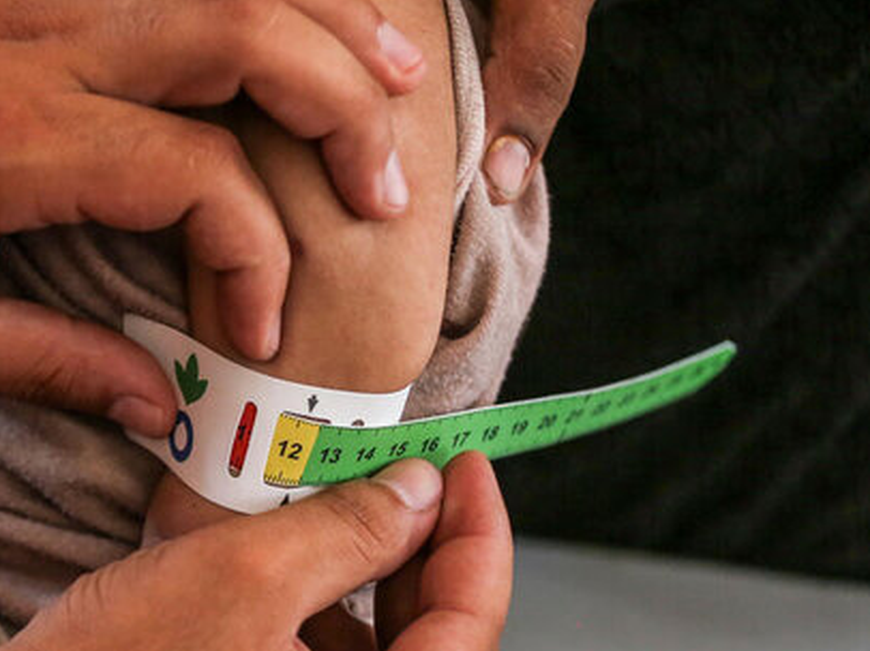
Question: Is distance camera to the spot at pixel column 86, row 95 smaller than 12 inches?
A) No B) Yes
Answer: A) No

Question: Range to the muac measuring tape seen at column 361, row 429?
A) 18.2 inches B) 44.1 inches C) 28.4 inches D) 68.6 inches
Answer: C) 28.4 inches

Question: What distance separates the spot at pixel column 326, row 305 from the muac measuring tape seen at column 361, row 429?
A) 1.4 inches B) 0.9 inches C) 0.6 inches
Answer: A) 1.4 inches

